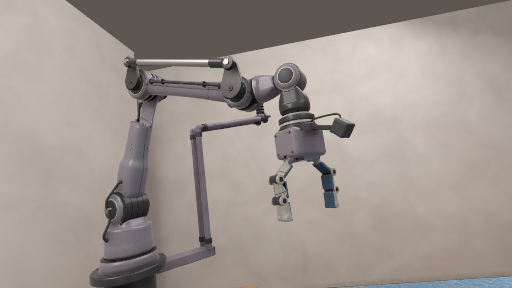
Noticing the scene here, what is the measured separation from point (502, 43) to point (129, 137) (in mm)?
3182

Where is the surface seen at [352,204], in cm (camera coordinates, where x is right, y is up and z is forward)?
(90.0, -56.4, 224.1)

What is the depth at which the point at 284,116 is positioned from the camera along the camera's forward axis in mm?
410

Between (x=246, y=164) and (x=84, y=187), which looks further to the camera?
(x=246, y=164)

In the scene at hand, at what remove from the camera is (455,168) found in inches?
84.69

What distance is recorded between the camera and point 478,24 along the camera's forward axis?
2.26 metres

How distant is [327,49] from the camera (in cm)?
244.6

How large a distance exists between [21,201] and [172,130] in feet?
4.79

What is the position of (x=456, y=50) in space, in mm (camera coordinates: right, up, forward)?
(1890, 881, 2265)

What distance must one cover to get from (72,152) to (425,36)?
10.257 ft

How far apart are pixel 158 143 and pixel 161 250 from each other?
110.6 cm

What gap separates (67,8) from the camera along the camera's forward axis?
168.2 centimetres

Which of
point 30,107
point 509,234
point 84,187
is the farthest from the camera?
point 509,234

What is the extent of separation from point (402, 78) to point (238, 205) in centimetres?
201.2

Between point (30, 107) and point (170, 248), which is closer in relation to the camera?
point (30, 107)

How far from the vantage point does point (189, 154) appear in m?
2.53

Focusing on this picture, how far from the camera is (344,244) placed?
87.06 inches

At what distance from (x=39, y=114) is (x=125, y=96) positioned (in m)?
0.83

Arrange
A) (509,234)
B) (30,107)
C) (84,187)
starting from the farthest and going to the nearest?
(509,234) > (84,187) > (30,107)

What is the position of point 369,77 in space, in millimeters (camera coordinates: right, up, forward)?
(1111, 651, 2353)

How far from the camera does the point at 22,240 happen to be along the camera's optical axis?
1209mm

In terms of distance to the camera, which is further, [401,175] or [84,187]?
[401,175]

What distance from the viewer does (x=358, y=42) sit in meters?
2.41
